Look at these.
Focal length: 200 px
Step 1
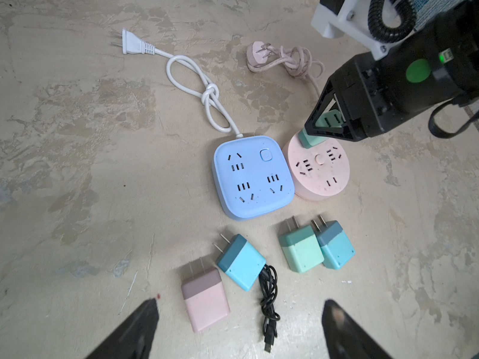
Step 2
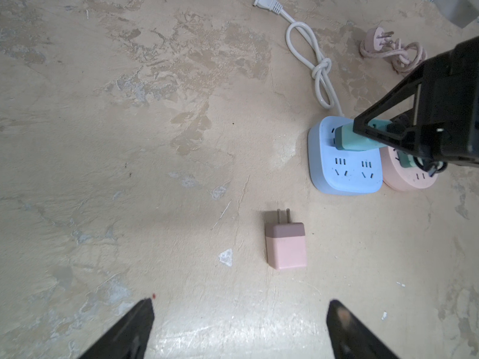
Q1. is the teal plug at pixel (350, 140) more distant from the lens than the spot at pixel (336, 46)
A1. Nope

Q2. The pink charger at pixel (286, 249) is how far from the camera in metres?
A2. Roughly 0.223m

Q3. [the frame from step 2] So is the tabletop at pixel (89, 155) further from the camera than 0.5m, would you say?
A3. Nope

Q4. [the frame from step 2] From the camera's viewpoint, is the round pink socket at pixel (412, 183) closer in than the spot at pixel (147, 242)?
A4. Nope

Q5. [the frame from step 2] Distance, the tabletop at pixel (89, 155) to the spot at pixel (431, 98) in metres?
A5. Roughly 0.302m

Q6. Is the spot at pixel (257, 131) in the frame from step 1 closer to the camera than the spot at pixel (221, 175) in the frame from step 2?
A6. Nope

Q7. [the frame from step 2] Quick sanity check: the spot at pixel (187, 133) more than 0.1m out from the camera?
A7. Yep

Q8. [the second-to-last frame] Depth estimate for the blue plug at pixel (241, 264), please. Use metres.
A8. Roughly 0.227m

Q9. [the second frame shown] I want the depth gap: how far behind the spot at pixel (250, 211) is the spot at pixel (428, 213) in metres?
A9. Roughly 0.078m

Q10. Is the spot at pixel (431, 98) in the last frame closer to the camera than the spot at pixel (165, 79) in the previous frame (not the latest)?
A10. Yep

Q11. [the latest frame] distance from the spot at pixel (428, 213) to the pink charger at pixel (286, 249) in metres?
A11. Roughly 0.276m

